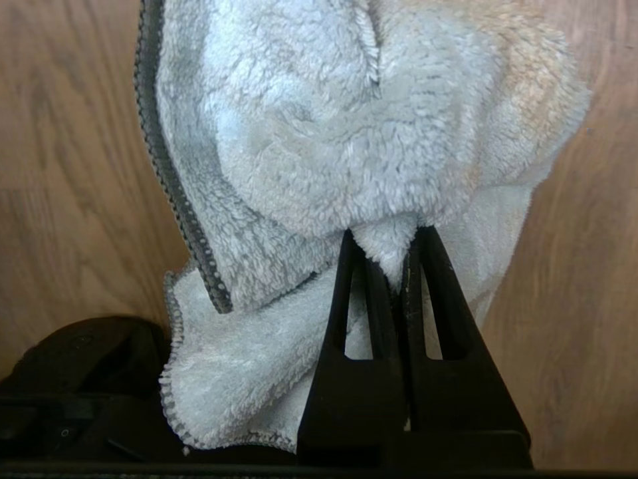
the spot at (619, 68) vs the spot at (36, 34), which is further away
spot at (36, 34)
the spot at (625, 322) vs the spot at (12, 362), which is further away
spot at (12, 362)
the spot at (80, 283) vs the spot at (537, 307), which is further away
spot at (80, 283)
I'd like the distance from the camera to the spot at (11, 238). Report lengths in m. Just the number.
0.527
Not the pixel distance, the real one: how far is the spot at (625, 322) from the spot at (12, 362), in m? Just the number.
0.795
